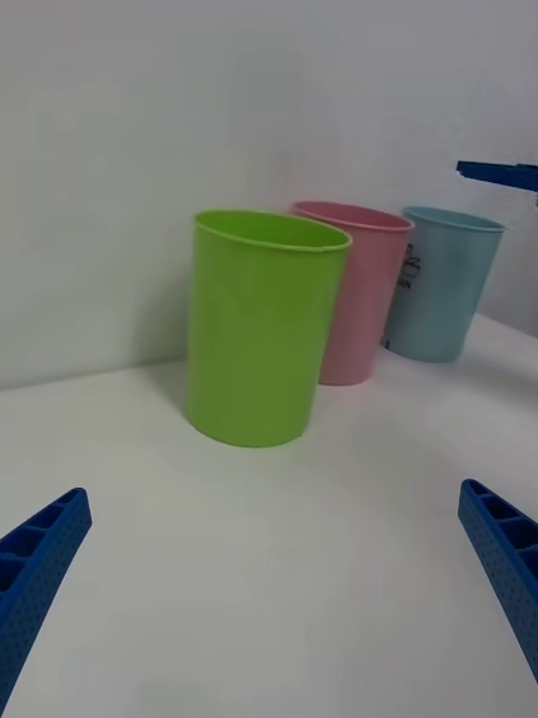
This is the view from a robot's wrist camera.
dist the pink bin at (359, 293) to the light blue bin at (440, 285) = 17.4 cm
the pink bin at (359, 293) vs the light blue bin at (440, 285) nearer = the pink bin
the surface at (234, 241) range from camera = 41.8 cm
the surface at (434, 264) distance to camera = 68.3 cm
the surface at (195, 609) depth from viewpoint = 34.0 cm
